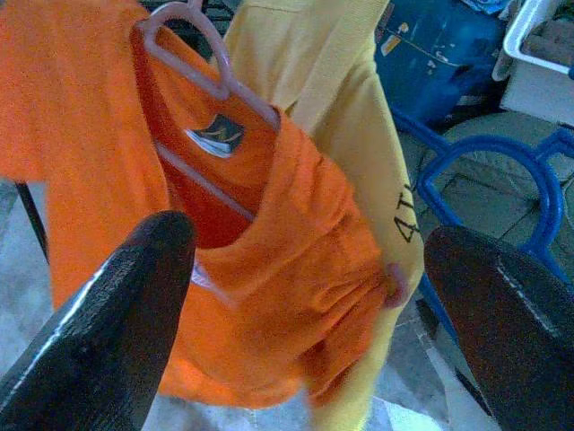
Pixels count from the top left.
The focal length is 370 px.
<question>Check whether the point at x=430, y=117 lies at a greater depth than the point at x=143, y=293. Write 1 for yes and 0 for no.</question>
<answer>1</answer>
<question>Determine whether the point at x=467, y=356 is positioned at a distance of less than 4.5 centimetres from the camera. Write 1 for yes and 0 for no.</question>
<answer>0</answer>
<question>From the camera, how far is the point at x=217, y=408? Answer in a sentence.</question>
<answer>I'd say 77.5 centimetres.</answer>
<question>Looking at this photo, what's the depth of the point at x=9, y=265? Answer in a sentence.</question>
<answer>That's 88.6 centimetres.</answer>
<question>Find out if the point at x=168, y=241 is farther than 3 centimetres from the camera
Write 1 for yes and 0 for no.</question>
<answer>1</answer>
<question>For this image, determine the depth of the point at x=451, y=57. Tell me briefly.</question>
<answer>70.5 centimetres.</answer>
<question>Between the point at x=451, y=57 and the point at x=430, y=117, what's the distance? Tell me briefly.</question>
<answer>~14.2 centimetres</answer>
